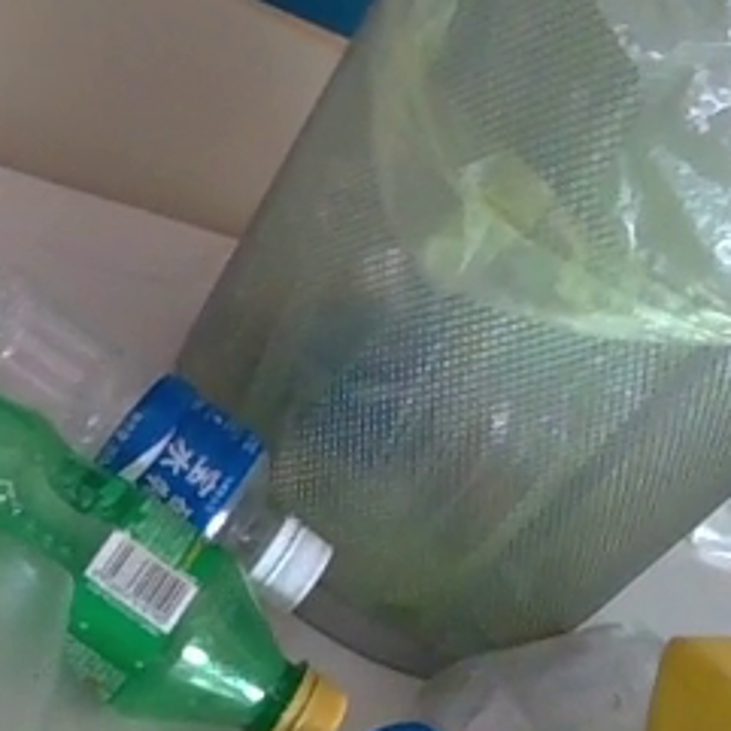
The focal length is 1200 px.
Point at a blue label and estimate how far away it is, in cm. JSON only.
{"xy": [186, 444], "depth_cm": 41.4}
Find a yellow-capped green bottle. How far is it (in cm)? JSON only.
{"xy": [62, 535], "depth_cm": 36.0}
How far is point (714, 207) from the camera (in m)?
0.33
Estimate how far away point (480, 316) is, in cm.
38.6
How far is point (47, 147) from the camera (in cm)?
66.8
